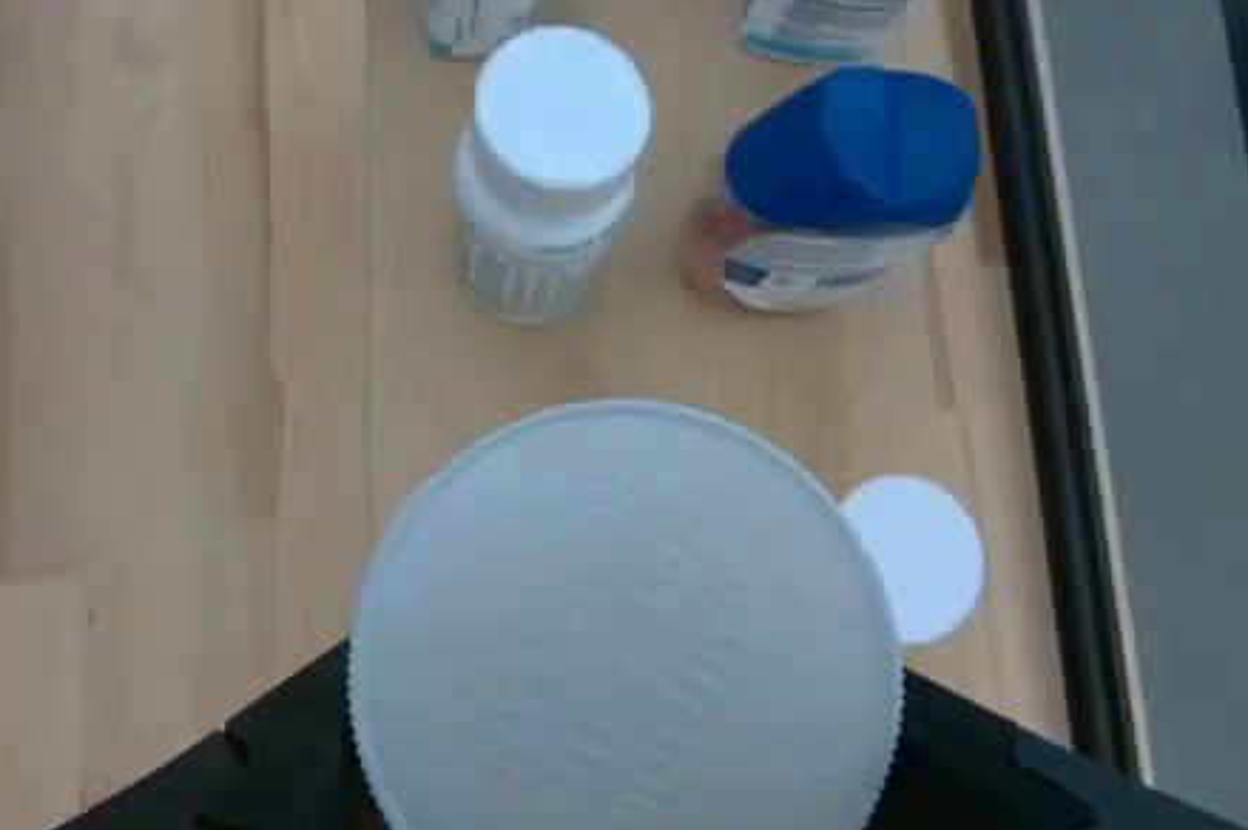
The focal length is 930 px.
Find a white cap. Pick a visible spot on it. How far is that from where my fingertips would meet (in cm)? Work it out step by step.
Where the fingertips would meet: at (601, 646), depth ~ 10.9 cm
White cap: at (624, 655), depth ~ 7.5 cm
Forward = object depth - fingertip depth = 7.5 - 10.9 = -3.4 cm
Right of the fingertips ~ -0.1 cm
Down from the fingertips ~ -0.5 cm
Distance = sqrt(forward**2 + right**2 + down**2) = sqrt((-3.4)**2 + (-0.1)**2 + (-0.5)**2) = 3.4 cm
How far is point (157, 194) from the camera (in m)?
0.460
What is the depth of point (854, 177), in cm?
23.3
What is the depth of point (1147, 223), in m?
1.422
